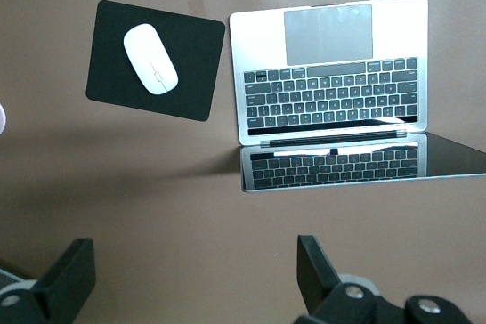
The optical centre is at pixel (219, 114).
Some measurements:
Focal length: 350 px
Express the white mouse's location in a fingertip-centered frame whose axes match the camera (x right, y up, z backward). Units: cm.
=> (-8.9, 13.3, -36.8)
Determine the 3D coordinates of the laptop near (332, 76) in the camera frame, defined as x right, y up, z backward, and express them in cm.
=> (17.7, 5.8, -53.9)
